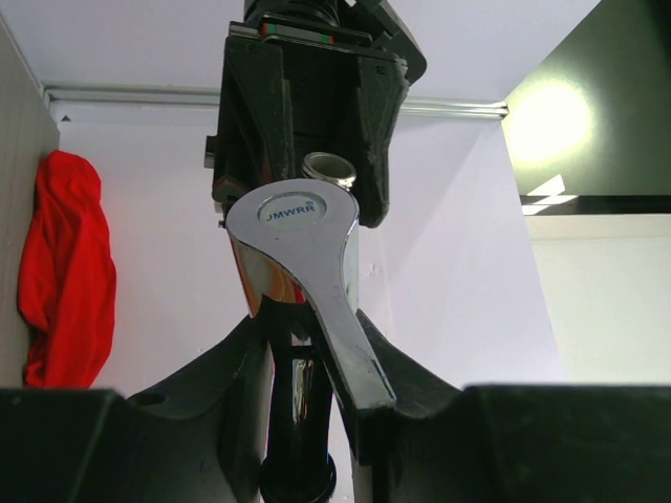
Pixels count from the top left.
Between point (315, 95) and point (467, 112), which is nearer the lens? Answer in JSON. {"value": "point (315, 95)"}
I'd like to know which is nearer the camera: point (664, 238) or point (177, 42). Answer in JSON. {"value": "point (177, 42)"}
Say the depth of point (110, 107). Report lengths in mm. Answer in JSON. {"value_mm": 838}
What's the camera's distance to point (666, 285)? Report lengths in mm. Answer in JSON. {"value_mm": 1234}
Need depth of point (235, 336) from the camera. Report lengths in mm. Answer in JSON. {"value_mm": 109}
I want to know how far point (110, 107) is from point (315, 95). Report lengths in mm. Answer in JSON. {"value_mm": 785}
